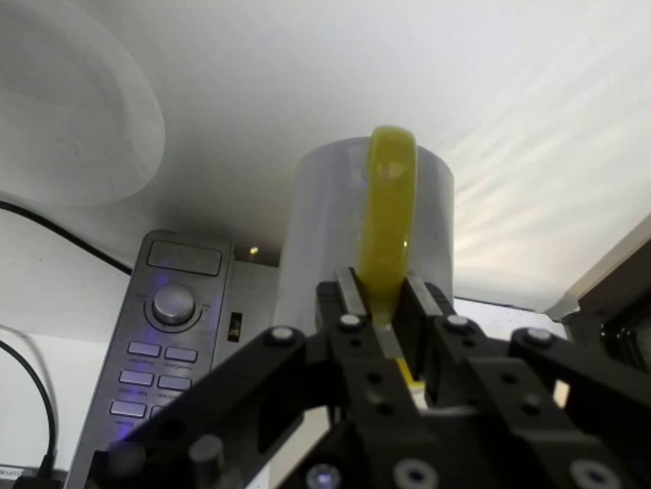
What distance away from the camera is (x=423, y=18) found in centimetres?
27.2

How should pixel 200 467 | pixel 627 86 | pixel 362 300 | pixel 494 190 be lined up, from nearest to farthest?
pixel 200 467, pixel 362 300, pixel 627 86, pixel 494 190

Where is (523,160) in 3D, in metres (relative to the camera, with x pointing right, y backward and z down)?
(0.142, -0.357, -0.061)

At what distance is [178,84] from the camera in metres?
0.303

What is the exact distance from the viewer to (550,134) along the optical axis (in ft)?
1.110

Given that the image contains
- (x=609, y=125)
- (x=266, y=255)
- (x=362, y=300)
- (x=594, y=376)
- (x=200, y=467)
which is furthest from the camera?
(x=266, y=255)

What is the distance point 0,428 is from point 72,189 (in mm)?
371

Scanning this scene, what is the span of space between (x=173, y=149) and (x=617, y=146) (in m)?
0.316

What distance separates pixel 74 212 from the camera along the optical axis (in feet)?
1.329

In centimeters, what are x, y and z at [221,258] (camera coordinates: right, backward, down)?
(-9.1, -40.2, 1.3)

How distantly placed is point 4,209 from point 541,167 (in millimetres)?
445

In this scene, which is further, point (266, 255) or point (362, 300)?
point (266, 255)

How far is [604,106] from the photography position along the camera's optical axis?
1.054ft

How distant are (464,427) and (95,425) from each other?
0.284 m

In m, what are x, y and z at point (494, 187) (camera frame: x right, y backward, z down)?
(0.131, -0.380, -0.044)

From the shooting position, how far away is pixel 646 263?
0.401m

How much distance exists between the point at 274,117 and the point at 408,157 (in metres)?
0.187

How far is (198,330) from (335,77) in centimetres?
20.9

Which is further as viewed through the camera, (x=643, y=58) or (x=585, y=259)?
(x=585, y=259)

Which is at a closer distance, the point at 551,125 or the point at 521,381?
the point at 521,381

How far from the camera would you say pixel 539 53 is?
291mm

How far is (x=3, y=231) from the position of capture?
42.9 cm

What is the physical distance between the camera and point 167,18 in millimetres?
268
